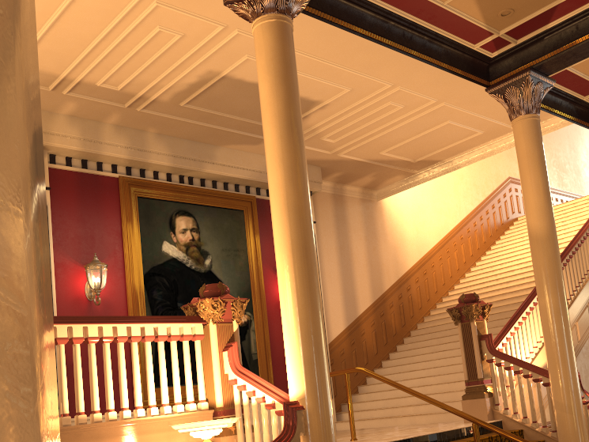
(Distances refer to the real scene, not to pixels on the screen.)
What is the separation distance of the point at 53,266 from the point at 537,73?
6766 mm

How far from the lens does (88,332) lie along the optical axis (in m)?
5.71

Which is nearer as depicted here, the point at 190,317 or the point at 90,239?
the point at 190,317

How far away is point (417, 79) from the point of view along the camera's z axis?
9.84 meters

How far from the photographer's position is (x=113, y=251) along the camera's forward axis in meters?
10.1

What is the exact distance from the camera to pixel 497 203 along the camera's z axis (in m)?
17.9

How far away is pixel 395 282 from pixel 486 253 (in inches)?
145

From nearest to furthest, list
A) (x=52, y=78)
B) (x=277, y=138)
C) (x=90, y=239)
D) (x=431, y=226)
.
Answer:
(x=277, y=138) < (x=52, y=78) < (x=90, y=239) < (x=431, y=226)

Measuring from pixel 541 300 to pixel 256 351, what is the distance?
4766 millimetres

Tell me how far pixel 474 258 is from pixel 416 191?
7.94 feet

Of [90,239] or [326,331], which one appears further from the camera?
[326,331]

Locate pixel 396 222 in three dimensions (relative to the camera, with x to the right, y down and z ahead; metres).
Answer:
(2.22, 0.04, 14.92)

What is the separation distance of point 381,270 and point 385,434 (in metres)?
5.83

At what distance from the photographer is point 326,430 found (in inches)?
210

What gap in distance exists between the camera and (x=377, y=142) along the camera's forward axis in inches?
472

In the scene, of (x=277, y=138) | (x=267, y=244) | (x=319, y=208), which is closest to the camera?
(x=277, y=138)

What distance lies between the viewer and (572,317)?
36.7 feet

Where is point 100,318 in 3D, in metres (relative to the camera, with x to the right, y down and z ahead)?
(-1.62, 0.82, 5.85)

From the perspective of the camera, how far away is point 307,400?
5.37 metres

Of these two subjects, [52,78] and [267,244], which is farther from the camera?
[267,244]

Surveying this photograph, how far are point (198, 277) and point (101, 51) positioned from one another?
12.6 ft

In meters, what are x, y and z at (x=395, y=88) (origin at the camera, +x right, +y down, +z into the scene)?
(1.42, -1.86, 10.03)

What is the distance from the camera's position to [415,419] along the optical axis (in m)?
10.5
